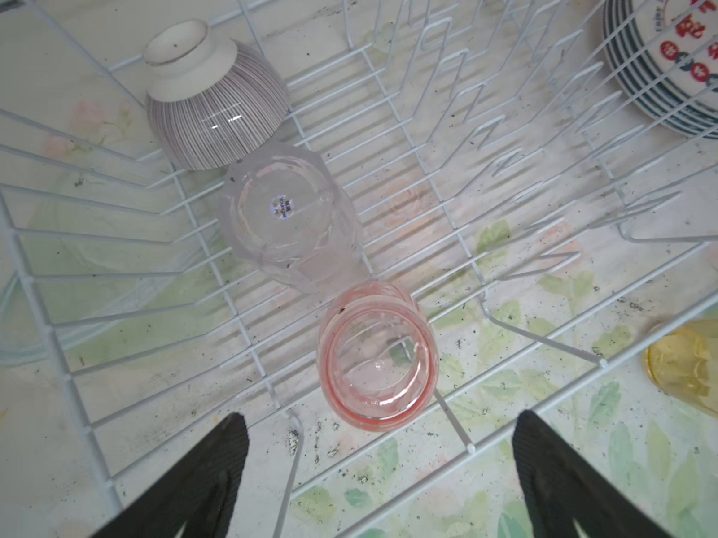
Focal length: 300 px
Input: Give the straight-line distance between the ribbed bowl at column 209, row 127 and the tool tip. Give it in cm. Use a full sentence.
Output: From the end effector fingertips to the ribbed bowl at column 209, row 127 it is 21.6 cm.
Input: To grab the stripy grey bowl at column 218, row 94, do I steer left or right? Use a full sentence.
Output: Relative to the gripper, the stripy grey bowl at column 218, row 94 is on the left.
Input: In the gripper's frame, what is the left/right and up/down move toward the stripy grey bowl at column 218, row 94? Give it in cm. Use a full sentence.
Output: To center the stripy grey bowl at column 218, row 94 on the tool axis, the gripper moves 11.0 cm left and 8.9 cm up.
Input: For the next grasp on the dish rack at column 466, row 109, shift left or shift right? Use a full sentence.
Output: In this image, the dish rack at column 466, row 109 sits on the gripper's right.
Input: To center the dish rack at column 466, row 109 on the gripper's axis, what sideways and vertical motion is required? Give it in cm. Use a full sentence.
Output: Aligning the claw with the dish rack at column 466, row 109 in the gripper's frame takes 8.7 cm right and 7.8 cm up.
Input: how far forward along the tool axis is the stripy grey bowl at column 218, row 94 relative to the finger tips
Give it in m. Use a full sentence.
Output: The approach-axis offset between the TCP and the stripy grey bowl at column 218, row 94 is 0.174 m.
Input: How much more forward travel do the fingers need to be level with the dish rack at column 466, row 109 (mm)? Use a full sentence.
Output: Along where the gripper points, the separation between its tips and the dish rack at column 466, row 109 is 265 mm.
